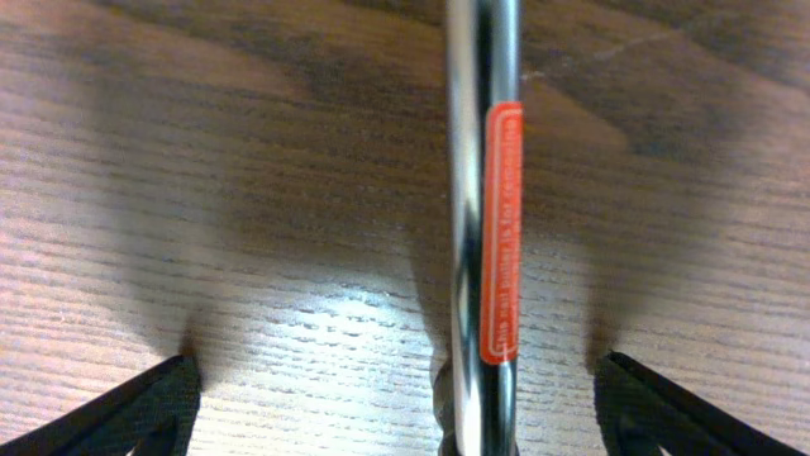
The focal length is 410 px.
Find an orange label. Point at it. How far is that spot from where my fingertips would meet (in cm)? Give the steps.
Where the fingertips would meet: pixel (403, 374), depth ≈ 9.5 cm
Orange label: pixel (504, 118), depth ≈ 5.7 cm
Forward = object depth - fingertip depth = 5.7 - 9.5 = -3.8 cm
Right of the fingertips ≈ 1.4 cm
Down from the fingertips ≈ -4.9 cm
Total distance = √(forward² + right² + down²) = √((-3.8)² + 1.4² + (-4.9)²) = 6.4 cm
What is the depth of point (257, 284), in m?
0.090
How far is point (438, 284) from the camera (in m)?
0.090
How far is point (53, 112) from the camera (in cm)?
7.4
